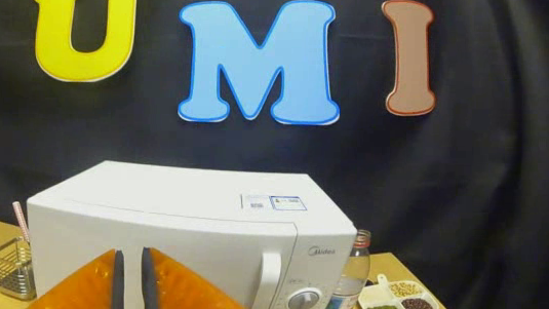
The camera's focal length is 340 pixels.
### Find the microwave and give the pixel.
(189, 229)

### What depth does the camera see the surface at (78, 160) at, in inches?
27.3 inches

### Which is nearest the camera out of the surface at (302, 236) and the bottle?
the surface at (302, 236)

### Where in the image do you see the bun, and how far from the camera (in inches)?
I can't spot any bun.

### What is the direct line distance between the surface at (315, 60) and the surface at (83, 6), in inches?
22.4 inches

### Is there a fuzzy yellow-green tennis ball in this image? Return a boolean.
false

